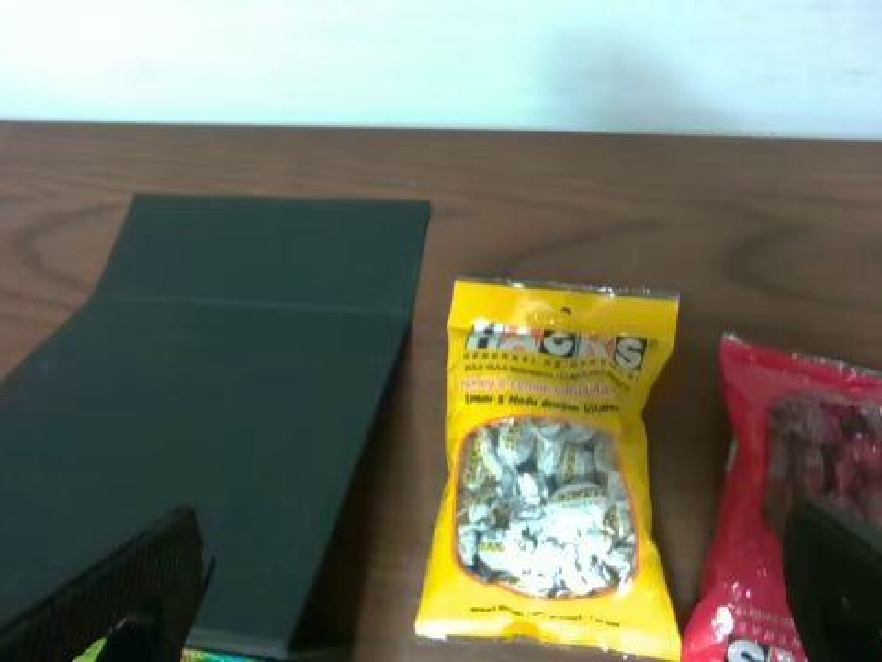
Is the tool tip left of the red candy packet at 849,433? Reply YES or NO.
YES.
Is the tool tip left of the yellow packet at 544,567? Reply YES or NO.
YES.
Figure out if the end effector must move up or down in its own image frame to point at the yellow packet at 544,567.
Down.
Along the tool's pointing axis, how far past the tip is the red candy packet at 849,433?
Around 14.7 cm.
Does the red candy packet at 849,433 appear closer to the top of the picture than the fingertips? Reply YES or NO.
YES.
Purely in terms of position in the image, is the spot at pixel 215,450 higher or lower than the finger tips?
Higher.
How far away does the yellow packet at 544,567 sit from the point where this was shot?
Around 25.2 cm.
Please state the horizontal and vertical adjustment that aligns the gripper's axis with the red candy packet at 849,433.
Right: 16.0 cm, down: 7.9 cm.
